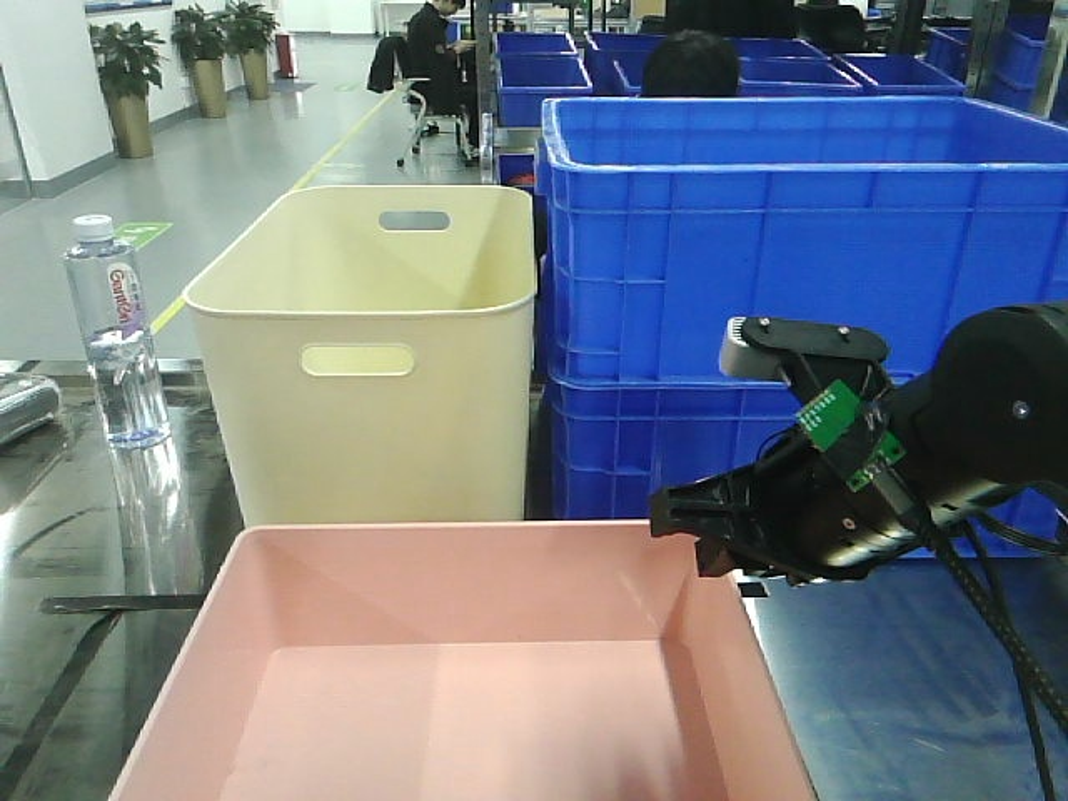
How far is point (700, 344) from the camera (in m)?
0.598
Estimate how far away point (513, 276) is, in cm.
89.5
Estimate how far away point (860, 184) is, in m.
0.551
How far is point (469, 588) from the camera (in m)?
0.575
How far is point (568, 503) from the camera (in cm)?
67.9
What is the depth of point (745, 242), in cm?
56.6
